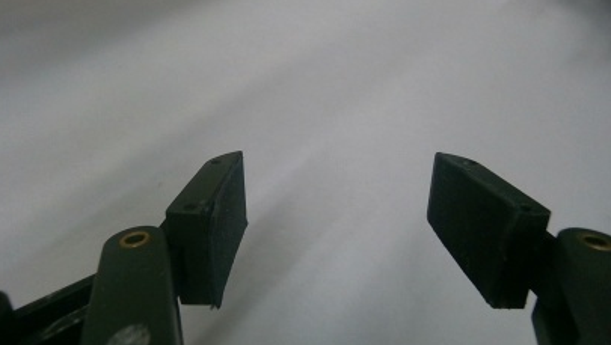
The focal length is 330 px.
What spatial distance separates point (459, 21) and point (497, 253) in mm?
229

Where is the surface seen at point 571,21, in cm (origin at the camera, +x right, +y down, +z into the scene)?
(23.1, -13.2, 28.3)

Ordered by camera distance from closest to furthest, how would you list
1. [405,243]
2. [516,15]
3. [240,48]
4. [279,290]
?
[279,290] → [405,243] → [240,48] → [516,15]

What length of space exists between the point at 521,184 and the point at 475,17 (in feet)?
0.478

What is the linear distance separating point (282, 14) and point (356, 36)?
0.049 m

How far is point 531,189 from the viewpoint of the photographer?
18.6 cm

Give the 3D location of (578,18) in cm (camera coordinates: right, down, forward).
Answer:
(24.1, -13.6, 28.8)

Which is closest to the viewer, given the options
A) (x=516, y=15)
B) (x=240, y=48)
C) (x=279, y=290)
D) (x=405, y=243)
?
(x=279, y=290)

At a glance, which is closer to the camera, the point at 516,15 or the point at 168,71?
the point at 168,71

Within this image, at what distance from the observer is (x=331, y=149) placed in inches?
6.60

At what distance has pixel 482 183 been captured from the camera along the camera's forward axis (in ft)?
0.262

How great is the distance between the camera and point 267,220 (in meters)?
0.144

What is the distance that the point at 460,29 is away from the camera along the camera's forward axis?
0.241 metres

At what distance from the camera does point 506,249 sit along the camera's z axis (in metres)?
0.071

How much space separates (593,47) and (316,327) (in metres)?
0.324

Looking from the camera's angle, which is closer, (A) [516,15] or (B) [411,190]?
(B) [411,190]

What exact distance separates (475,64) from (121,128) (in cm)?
22.4

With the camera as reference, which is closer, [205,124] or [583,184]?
[205,124]

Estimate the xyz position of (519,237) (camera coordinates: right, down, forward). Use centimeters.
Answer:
(4.6, 1.4, 7.0)

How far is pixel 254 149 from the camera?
0.159m

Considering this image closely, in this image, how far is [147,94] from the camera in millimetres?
158

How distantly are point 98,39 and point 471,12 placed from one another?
0.849ft

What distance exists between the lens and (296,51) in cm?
19.2
